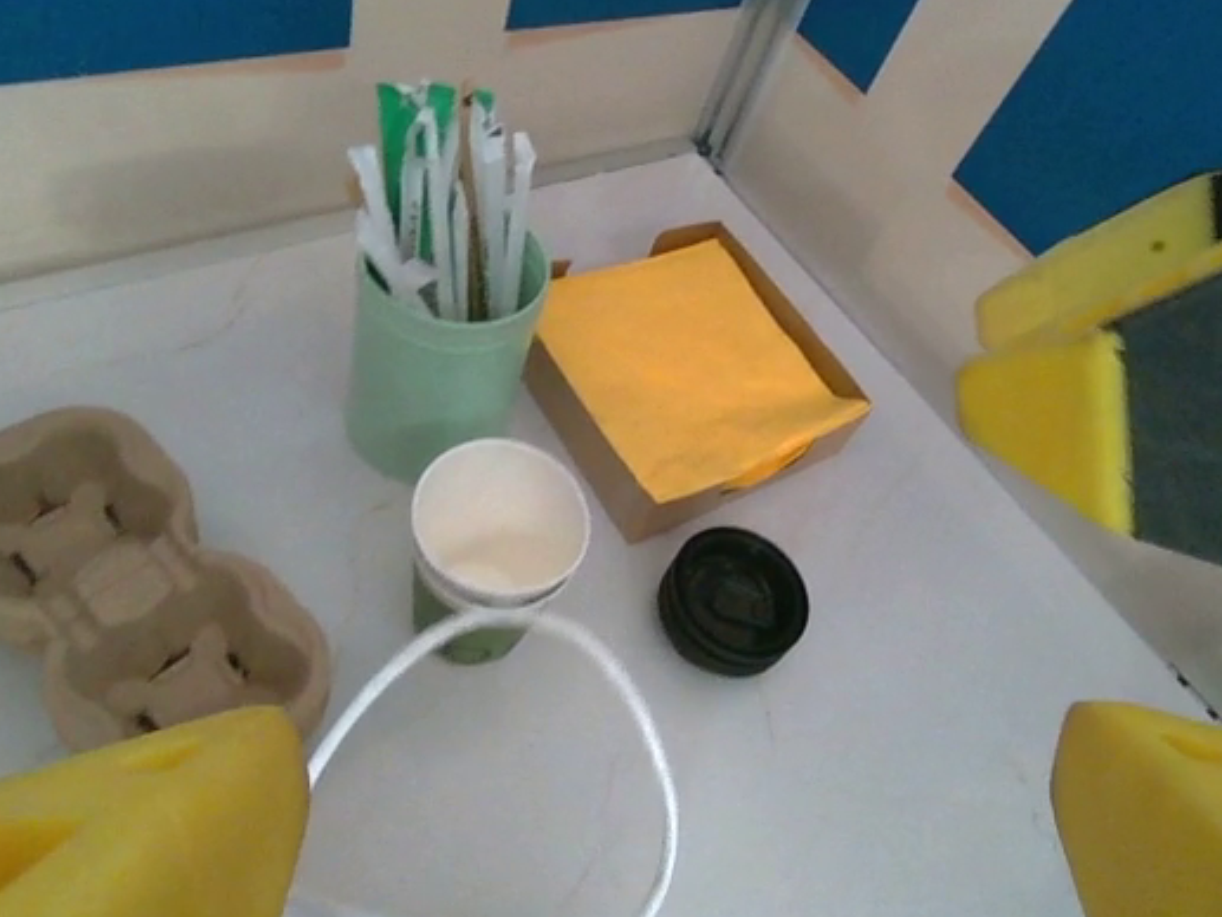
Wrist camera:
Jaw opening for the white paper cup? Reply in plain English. Something like 8.6 cm.
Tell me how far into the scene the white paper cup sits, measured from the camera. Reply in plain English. Roughly 46.1 cm from the viewpoint.
